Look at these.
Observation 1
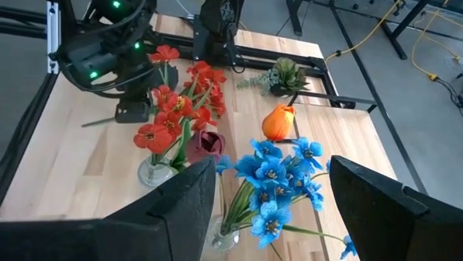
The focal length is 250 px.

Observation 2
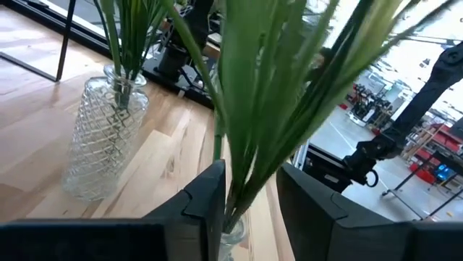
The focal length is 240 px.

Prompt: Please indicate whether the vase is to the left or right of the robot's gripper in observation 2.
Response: left

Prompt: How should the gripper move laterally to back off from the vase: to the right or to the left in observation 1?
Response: right

